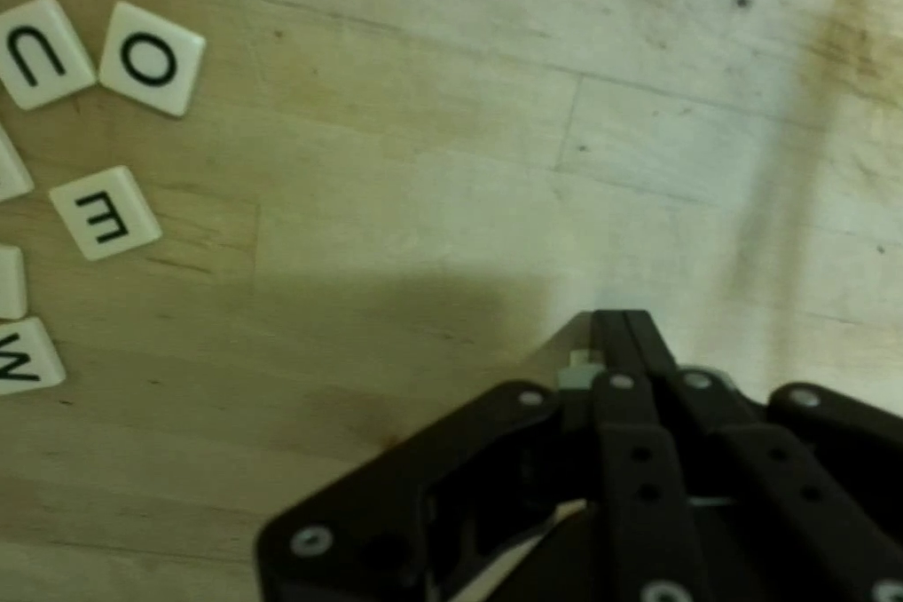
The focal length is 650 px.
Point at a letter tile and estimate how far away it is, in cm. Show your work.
Position in the image: (106, 212)
Opposite edges: (87, 176), (124, 250)
Span in the image = √((124 − 87)² + (250 − 176)²) = 83 px
Physical span ≈ 1.9 cm
Distance from the camera = focal length × physical span ÷ span in the image = 650 × 1.9 ÷ 83 = 14.9 cm
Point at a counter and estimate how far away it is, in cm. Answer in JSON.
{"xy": [424, 170], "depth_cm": 15.8}
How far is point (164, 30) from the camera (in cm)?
14.0
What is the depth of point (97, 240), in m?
0.157
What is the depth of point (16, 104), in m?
0.148
